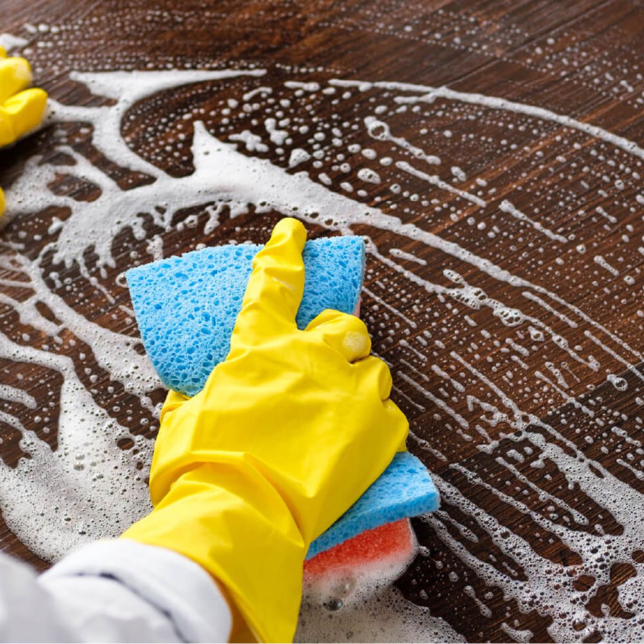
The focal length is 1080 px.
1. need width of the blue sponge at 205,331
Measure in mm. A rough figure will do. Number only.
130
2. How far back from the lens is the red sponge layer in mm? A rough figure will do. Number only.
601
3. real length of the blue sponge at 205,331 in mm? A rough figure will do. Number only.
202
